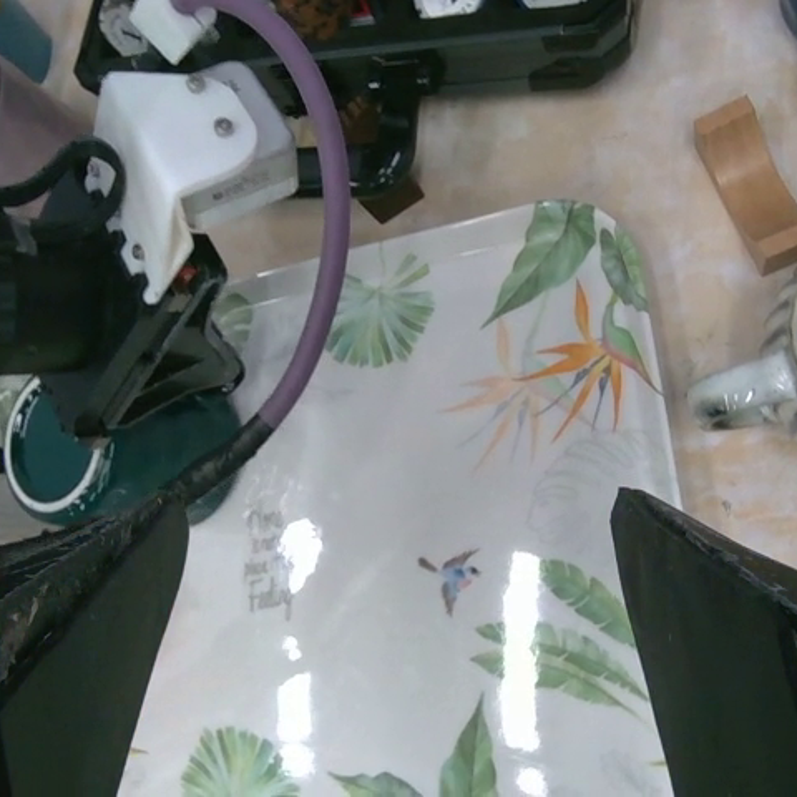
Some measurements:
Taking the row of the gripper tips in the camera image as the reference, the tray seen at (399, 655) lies below it.
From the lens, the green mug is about 13.3 in away.
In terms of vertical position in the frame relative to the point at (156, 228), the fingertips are further down.
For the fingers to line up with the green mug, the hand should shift 6.1 in to the left.
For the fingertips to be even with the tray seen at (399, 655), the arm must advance 2.1 in.
